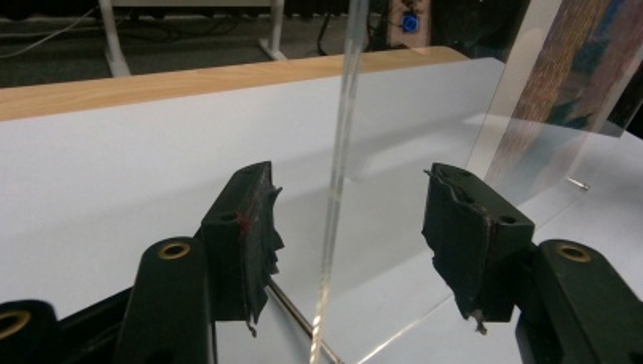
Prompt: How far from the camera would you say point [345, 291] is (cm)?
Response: Approximately 22 centimetres

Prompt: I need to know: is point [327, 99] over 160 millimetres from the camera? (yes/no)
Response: Yes

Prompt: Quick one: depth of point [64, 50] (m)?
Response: Approximately 1.54 metres

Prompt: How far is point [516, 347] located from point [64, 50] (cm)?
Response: Approximately 197 centimetres

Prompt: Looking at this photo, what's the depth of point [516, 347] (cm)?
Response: Approximately 21 centimetres

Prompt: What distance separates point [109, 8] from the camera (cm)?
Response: Approximately 136 centimetres

